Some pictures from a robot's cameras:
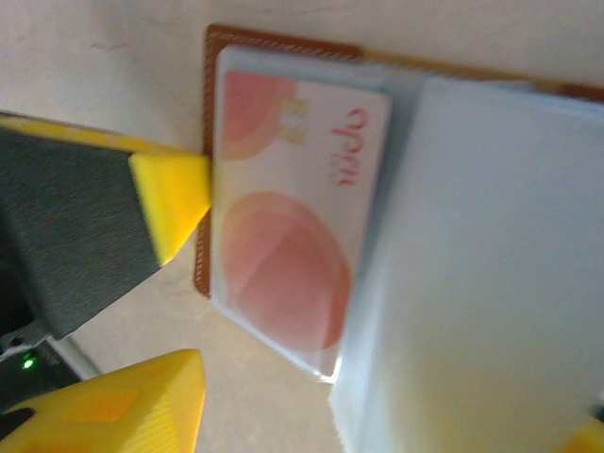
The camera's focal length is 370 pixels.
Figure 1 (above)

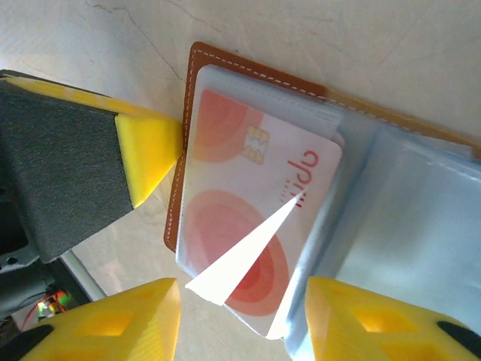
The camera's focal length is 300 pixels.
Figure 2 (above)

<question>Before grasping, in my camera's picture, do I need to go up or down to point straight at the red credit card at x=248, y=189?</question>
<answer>Direction: up.</answer>
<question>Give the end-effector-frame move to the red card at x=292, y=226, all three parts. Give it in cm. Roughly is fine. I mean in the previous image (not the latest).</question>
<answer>Estimate: 0 centimeters left, 3 centimeters up and 3 centimeters forward.</answer>
